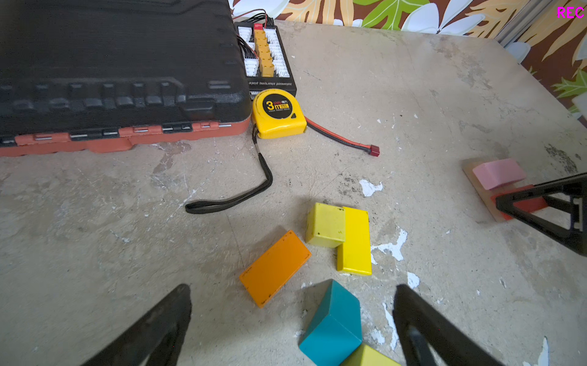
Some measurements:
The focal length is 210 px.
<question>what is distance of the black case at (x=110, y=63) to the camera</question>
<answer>17.7 cm</answer>
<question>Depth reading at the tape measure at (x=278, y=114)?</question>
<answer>23.3 cm</answer>
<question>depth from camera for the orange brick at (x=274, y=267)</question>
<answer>17.2 cm</answer>
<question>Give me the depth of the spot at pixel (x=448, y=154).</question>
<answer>30.0 cm</answer>
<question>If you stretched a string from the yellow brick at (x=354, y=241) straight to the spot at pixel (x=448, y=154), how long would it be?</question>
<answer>21.8 cm</answer>
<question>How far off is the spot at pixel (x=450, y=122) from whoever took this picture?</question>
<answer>33.4 cm</answer>
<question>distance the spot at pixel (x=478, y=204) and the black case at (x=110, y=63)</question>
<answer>42.7 cm</answer>
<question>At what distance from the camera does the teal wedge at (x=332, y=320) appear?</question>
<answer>15.1 cm</answer>
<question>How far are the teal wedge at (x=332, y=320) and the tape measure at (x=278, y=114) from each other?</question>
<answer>19.0 cm</answer>
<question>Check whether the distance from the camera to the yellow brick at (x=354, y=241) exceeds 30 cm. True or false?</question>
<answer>false</answer>
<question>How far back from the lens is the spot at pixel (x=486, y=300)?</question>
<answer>21.1 cm</answer>
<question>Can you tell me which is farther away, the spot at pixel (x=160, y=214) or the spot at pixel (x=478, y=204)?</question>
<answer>the spot at pixel (x=478, y=204)</answer>
